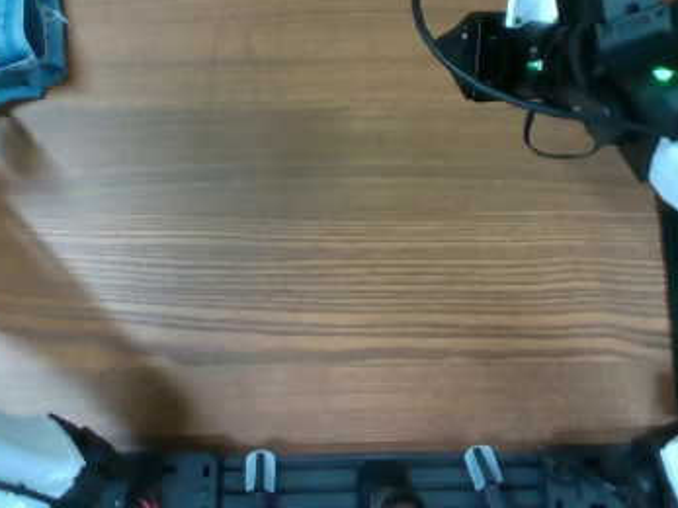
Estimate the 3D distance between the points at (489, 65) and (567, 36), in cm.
6.4
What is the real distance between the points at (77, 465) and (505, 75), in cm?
43.5
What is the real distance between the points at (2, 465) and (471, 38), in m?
0.437
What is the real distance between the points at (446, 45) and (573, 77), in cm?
15.7
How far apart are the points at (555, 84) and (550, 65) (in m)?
0.018
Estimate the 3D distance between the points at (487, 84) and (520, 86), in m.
0.024
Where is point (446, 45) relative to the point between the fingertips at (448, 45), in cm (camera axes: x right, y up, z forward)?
-0.4, -0.2, -1.9
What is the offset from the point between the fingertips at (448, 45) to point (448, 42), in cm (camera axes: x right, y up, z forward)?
-0.3, 0.0, -2.5
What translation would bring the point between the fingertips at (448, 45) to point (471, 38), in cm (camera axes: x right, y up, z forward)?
0.6, -0.7, -10.3
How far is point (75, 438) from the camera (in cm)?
70.4
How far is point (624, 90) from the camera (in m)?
0.533
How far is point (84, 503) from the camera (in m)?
0.700
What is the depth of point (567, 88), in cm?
61.9
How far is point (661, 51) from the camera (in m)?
0.572
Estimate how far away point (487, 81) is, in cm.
66.5
